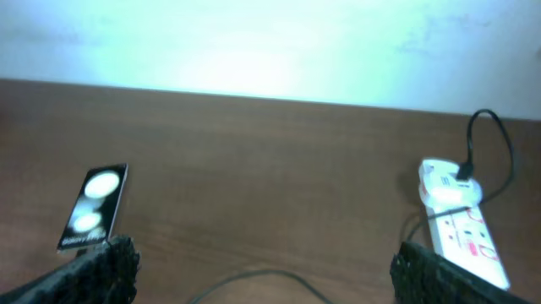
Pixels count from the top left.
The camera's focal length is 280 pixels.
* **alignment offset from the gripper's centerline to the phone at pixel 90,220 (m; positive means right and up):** [-0.27, -0.20]
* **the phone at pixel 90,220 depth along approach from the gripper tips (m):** 0.26
